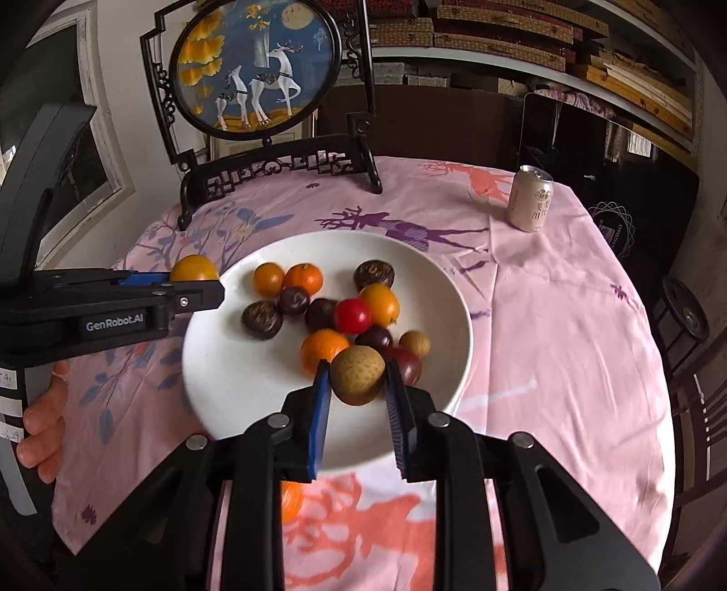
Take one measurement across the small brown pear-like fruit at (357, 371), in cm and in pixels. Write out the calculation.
Physical span ≈ 2.5 cm
Edges: (357, 345), (357, 406)
Span in the image = 406 − 345 = 61 px
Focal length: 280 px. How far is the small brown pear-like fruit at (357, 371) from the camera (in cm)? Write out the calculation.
Depth = focal length × physical span / span in the image = 280 × 2.5 / 61 = 11.5 cm
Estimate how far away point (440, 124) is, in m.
0.904
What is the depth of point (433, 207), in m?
0.410
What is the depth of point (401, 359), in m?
0.191
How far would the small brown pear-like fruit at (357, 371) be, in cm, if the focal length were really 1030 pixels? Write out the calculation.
Depth = focal length × physical span / span in the image = 1030 × 2.5 / 61 = 42.2 cm
